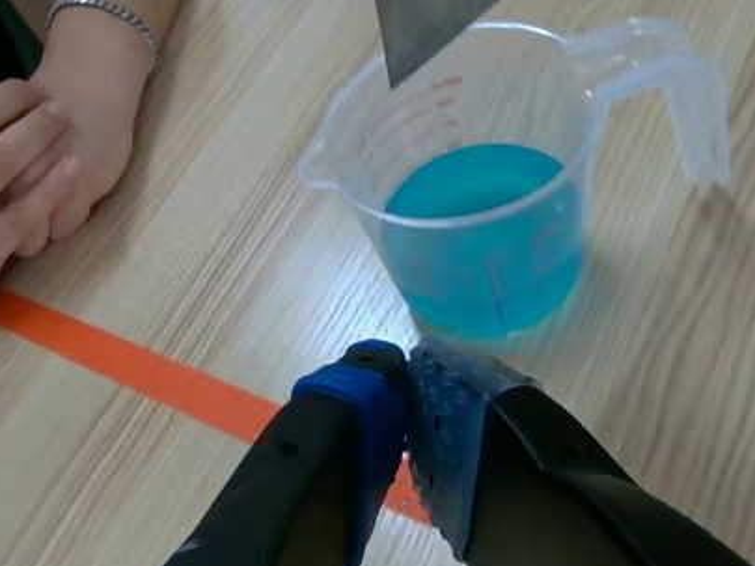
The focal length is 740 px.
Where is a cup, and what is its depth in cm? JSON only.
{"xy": [493, 123], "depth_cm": 28.6}
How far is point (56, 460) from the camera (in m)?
0.321
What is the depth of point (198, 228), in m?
0.369
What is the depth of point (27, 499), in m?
0.315
